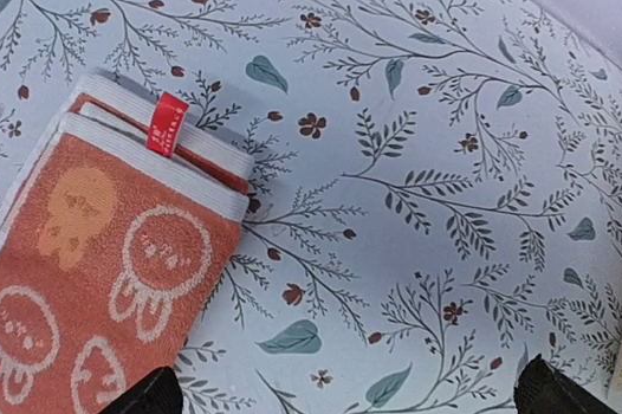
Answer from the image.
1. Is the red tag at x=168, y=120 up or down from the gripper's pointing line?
Up
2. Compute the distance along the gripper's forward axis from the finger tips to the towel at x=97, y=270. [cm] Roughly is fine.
Around 8 cm
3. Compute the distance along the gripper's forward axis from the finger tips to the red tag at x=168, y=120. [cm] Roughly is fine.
Around 12 cm
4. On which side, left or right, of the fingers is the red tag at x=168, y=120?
Left
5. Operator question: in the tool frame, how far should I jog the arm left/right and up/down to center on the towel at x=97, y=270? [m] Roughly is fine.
Left: 0.13 m; down: 0.03 m
